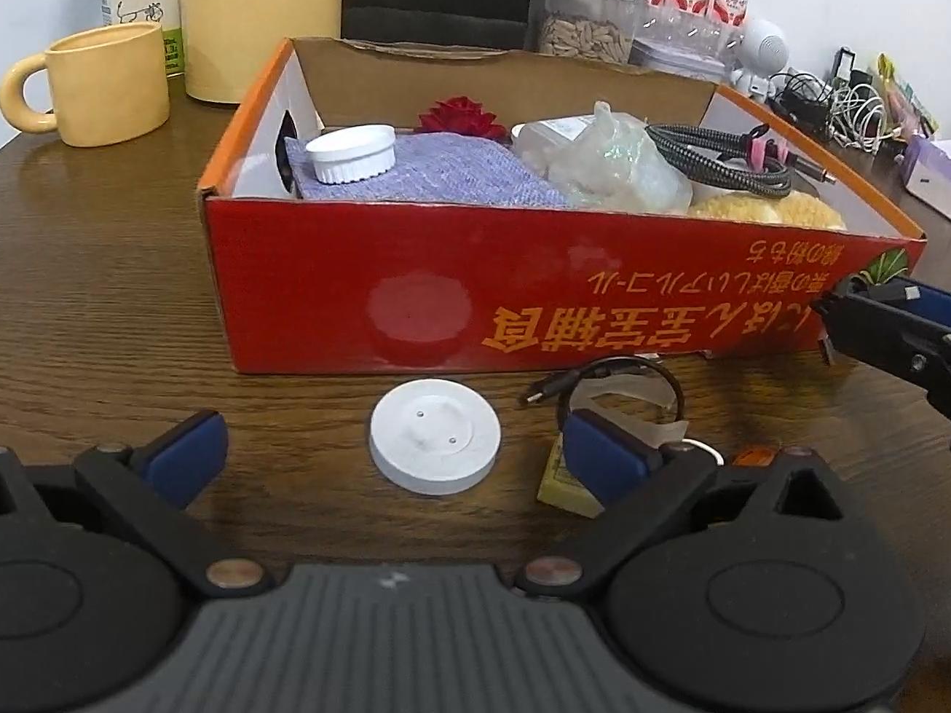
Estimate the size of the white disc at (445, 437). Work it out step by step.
Actual span ≈ 3.9 cm
Edges: (370, 432), (499, 442)
Span in the image = √((499 - 370)² + (442 - 432)²) = 129 px
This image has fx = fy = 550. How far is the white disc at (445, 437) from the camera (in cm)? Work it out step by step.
Depth = focal length × actual span / span in the image = 550 × 3.9 / 129 = 16.6 cm
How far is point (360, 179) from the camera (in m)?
0.234
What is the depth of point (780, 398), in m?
0.186
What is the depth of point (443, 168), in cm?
22.9
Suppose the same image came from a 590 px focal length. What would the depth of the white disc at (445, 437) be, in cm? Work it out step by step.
Depth = focal length × actual span / span in the image = 590 × 3.9 / 129 = 17.8 cm
